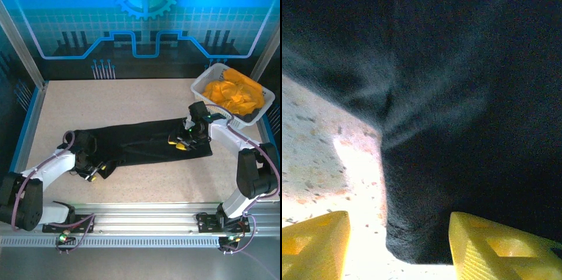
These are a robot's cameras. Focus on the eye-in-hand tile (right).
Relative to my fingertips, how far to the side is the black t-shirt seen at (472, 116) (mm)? Right 28 mm.
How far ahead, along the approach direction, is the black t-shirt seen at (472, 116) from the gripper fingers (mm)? 17 mm.
